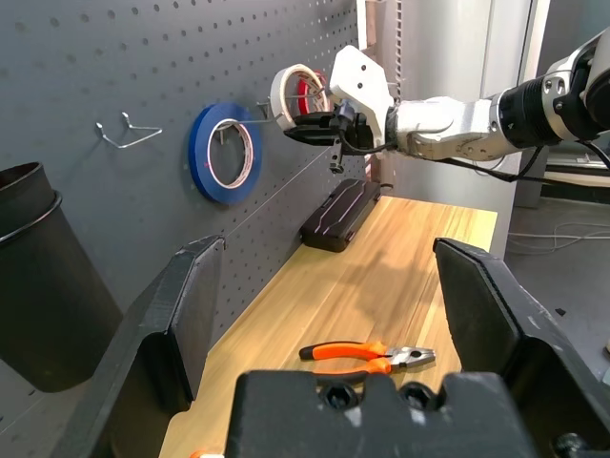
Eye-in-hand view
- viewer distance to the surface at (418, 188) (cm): 110.2
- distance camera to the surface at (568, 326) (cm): 115.1
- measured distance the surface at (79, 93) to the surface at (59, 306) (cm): 18.1
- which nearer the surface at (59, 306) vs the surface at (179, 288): surface at (179, 288)
